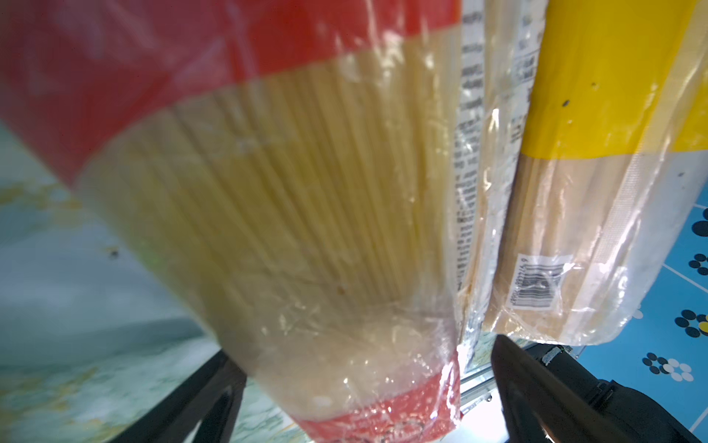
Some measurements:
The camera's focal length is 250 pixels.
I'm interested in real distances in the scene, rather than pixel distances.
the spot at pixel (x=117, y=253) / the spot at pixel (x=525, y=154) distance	14.5 centimetres.
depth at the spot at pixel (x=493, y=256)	10.9 centimetres.
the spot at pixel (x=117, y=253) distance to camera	7.3 centimetres.
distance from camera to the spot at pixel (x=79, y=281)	7.2 centimetres.
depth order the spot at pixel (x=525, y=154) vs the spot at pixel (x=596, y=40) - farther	The spot at pixel (x=525, y=154).
